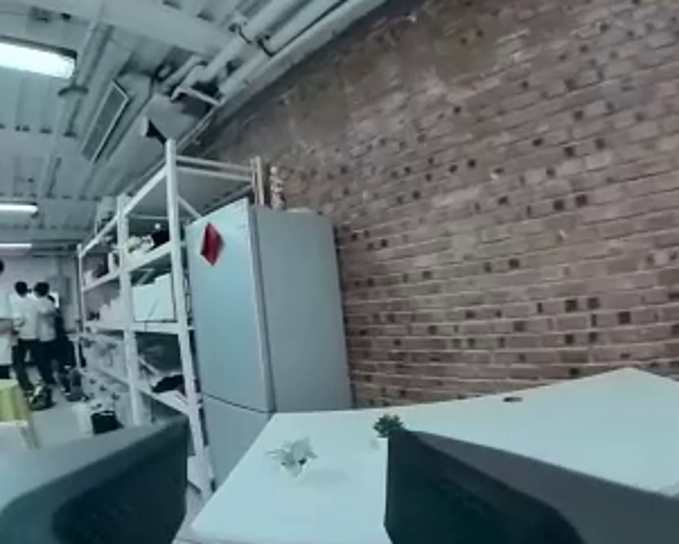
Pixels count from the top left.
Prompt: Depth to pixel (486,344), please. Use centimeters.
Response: 129.3cm

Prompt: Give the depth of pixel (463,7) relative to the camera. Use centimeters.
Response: 121.5cm

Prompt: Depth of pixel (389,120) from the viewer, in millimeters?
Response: 1496mm

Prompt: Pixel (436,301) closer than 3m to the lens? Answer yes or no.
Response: yes

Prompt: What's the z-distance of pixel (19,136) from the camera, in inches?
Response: 88.0in

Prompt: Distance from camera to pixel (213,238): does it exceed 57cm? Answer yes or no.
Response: yes

